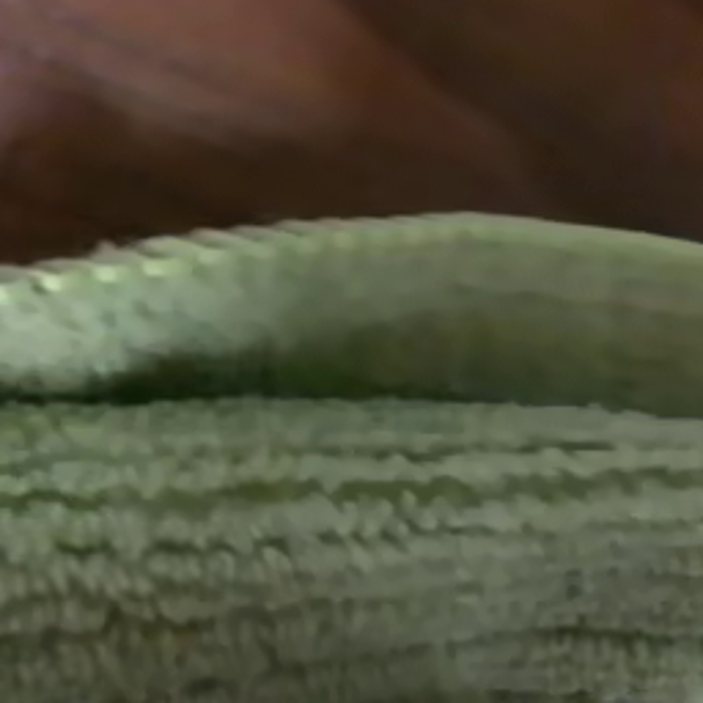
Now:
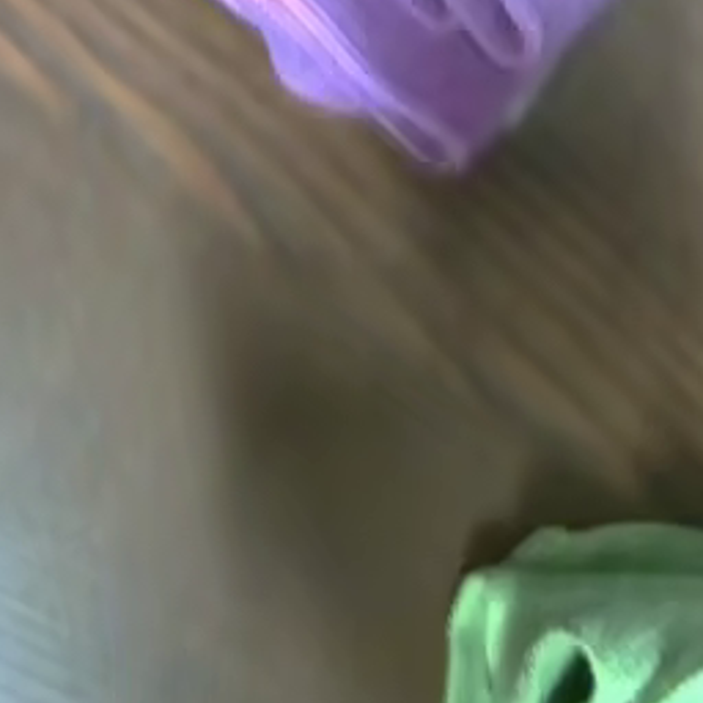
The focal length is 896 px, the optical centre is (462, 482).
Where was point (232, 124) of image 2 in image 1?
out of view
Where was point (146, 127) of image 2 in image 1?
out of view
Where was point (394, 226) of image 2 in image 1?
out of view
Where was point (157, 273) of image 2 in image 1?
out of view
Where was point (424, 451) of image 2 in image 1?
out of view
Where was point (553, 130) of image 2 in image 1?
out of view
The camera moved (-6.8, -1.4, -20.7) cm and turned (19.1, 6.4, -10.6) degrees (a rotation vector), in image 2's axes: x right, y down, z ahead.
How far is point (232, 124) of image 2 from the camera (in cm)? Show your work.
Same point in image 1: out of view, so can't triangulate
Depth by eye ~ 24.2 cm
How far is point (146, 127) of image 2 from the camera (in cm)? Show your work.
Same point in image 1: out of view, so can't triangulate
Depth by eye ~ 23.4 cm
